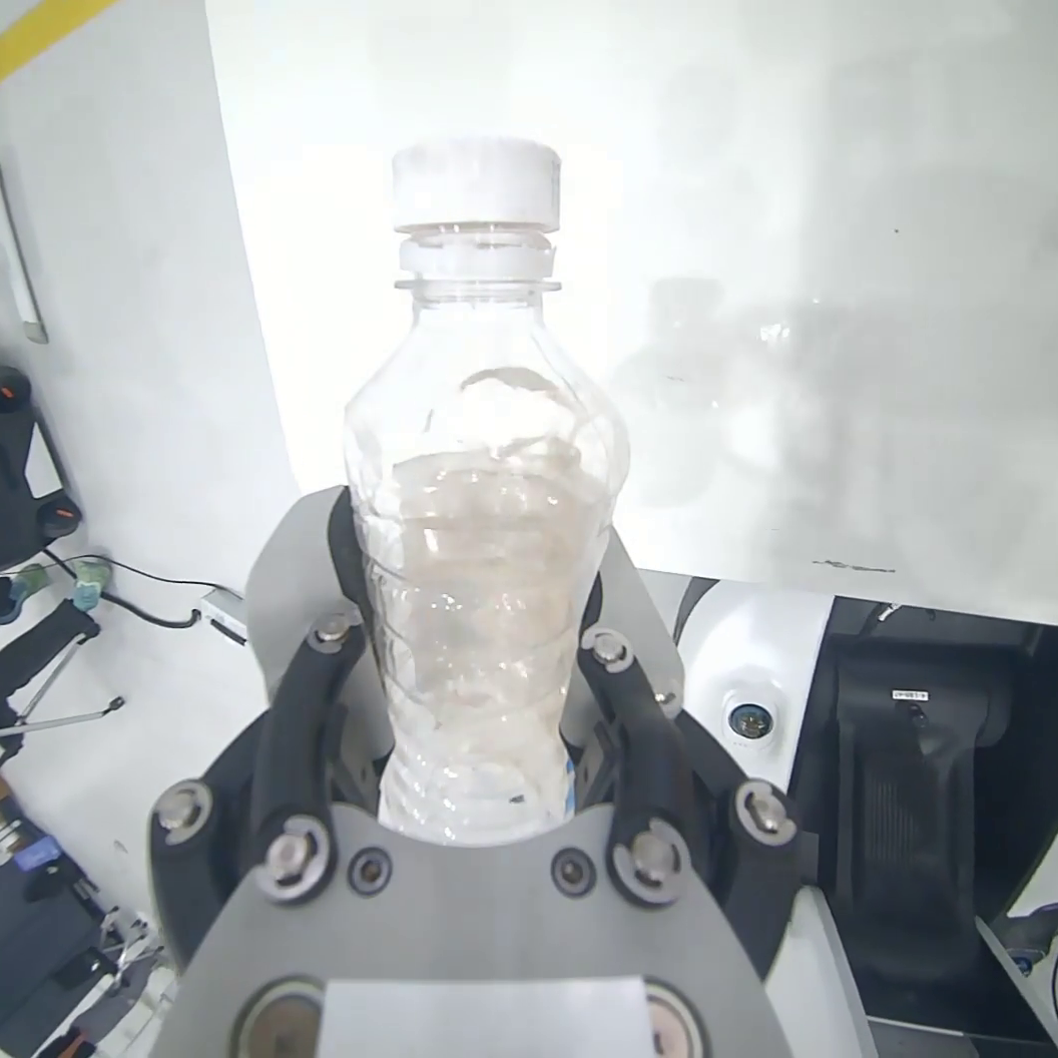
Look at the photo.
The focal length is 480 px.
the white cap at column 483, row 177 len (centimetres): 3.0
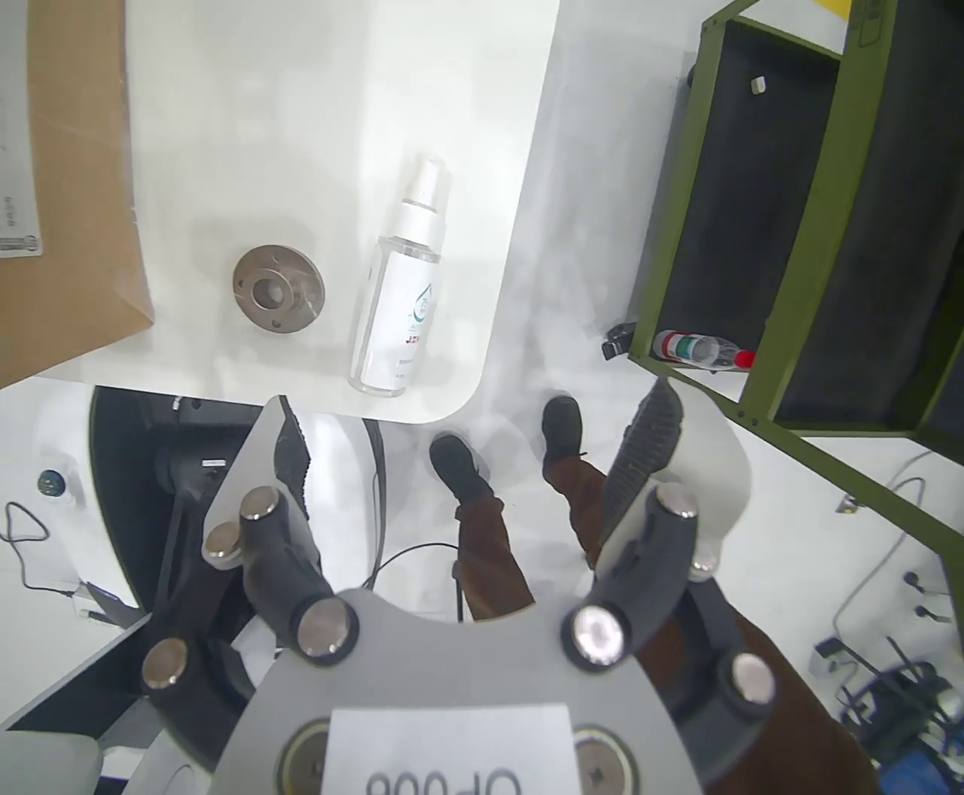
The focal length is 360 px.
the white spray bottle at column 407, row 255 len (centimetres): 15.1
